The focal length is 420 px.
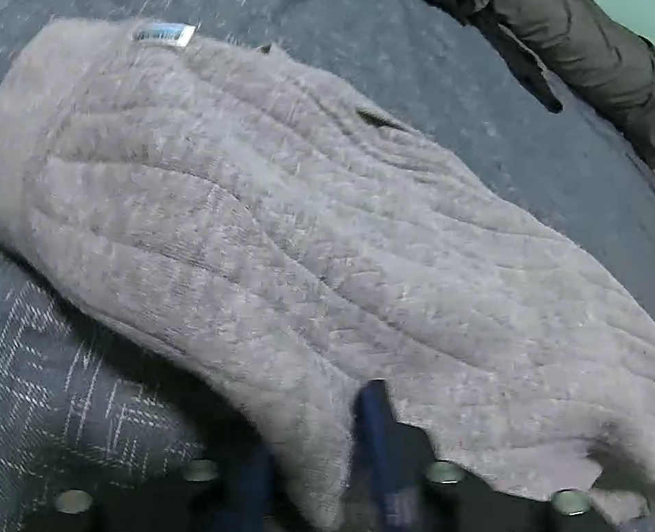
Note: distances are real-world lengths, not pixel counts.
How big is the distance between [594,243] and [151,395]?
0.48m

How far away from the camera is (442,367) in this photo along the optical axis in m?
0.13

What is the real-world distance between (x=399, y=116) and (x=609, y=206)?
465mm

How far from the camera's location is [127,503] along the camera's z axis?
0.209ft

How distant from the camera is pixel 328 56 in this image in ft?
0.93

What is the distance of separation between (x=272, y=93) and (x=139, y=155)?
7.4 cm

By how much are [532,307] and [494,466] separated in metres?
0.07

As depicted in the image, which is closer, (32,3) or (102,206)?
(102,206)

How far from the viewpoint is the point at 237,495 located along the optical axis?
0.07 meters

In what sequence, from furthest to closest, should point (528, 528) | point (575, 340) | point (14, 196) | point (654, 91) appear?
point (654, 91) → point (575, 340) → point (14, 196) → point (528, 528)

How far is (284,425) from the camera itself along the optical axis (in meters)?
0.10

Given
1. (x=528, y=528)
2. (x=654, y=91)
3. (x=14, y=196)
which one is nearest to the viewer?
(x=528, y=528)

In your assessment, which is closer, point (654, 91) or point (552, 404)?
point (552, 404)

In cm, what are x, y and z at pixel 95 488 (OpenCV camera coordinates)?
(-7.2, 6.9, 10.4)

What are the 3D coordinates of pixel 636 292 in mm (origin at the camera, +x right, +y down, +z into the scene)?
(413, 32, 456)

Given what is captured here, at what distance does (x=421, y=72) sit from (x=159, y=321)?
1.176ft

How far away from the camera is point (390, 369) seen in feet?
0.41

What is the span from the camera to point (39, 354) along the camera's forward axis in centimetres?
11.3

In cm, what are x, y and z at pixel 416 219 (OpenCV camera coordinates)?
(3.5, -1.8, 16.5)

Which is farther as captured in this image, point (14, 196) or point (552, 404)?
point (552, 404)

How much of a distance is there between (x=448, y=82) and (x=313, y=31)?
6.84 inches

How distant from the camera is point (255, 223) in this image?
0.378ft

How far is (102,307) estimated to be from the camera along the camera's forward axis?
101mm
